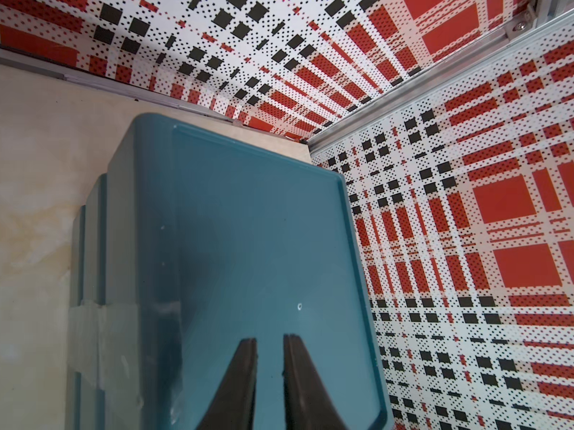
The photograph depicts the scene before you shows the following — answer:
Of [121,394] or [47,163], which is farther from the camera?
[47,163]

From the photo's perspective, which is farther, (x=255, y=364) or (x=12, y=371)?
(x=12, y=371)

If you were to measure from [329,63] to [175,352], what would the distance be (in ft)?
1.53

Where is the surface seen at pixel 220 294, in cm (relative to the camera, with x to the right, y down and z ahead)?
(-3.1, 3.4, 10.9)

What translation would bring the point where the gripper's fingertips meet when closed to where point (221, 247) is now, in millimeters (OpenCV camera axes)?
(-24, -35, 21)

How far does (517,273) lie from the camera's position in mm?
472

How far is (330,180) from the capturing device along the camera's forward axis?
8.53 inches

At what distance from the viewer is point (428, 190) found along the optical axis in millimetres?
547

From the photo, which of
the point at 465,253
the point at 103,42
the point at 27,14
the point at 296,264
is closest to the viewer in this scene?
the point at 296,264

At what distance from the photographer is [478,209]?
0.50 meters

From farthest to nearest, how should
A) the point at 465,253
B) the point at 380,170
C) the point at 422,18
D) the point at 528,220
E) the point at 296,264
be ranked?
the point at 380,170
the point at 465,253
the point at 528,220
the point at 422,18
the point at 296,264

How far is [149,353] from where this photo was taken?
8.3 cm

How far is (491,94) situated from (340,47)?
0.30 m

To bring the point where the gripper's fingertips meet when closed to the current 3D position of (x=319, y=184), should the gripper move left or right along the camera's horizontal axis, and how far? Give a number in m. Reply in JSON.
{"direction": "right", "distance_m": 0.034}

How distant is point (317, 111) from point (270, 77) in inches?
6.55

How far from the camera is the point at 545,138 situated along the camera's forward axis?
1.446 feet

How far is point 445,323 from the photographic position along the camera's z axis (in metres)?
0.54

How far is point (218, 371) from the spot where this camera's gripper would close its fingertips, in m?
0.02

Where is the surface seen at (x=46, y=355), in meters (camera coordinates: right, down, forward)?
(-0.222, 0.122, 0.204)

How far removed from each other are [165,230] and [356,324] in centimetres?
16.4

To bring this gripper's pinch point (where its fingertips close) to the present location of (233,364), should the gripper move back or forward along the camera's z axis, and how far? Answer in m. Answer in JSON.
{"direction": "back", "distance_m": 0.020}

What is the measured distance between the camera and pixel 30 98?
0.782 ft

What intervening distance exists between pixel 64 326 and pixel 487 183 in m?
0.67

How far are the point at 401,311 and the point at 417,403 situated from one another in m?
0.20

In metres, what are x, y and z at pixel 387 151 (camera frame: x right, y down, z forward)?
(0.235, -0.141, 0.592)

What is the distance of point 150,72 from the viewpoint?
0.34 m
